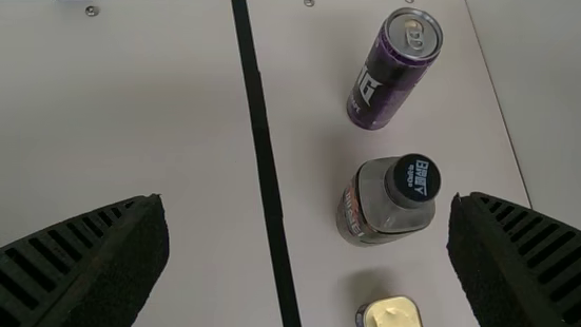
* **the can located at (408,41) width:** 5.2 centimeters
